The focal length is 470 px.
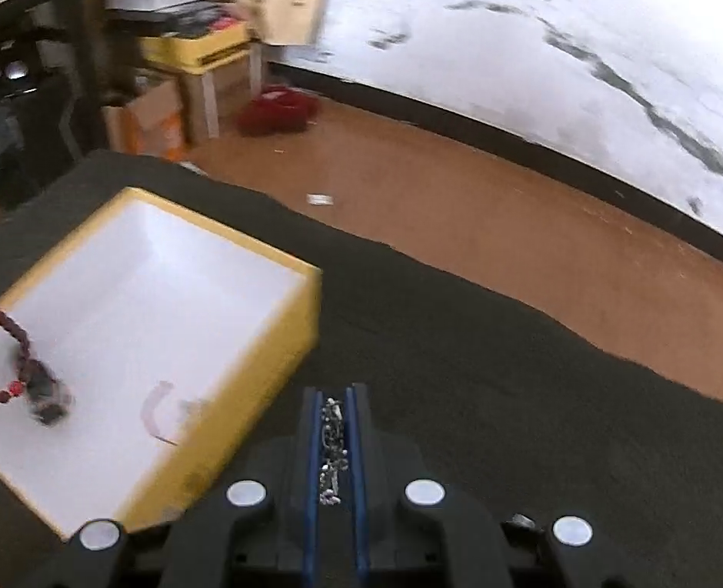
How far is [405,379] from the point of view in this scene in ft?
1.584

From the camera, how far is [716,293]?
4.270 feet

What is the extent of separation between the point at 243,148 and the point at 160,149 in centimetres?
28.8

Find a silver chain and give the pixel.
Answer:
[332, 444]

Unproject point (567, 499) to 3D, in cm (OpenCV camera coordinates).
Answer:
(20.7, 20.4, 40.6)

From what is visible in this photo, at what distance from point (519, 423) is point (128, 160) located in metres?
0.685

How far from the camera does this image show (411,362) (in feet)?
1.626

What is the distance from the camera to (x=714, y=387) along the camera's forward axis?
1.063 meters

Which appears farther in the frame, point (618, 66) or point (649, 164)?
point (649, 164)

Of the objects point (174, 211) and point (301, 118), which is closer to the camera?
point (174, 211)

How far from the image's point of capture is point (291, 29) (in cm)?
144.6

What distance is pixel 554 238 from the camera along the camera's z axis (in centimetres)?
136.7

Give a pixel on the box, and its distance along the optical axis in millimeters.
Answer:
(285, 336), 431 millimeters

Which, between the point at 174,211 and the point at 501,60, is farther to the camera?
the point at 501,60

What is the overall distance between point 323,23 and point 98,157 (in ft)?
3.898

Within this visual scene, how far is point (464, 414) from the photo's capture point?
1.511ft

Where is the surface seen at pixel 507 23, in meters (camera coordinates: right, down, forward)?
(0.476, -0.855, 1.274)

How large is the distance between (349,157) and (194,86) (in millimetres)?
555

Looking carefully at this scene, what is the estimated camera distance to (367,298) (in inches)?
21.54
